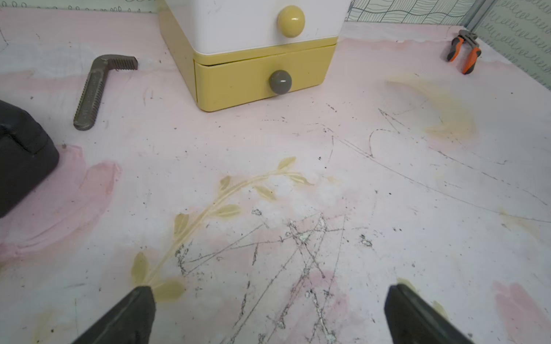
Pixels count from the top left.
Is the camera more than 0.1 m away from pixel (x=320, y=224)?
Yes
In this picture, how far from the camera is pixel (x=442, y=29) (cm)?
Around 61.0 cm
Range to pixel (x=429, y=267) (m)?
Around 0.247 m
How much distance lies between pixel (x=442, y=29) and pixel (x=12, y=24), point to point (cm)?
Around 85.0 cm
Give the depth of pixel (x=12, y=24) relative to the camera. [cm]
Around 33.2 cm
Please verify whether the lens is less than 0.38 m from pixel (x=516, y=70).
No
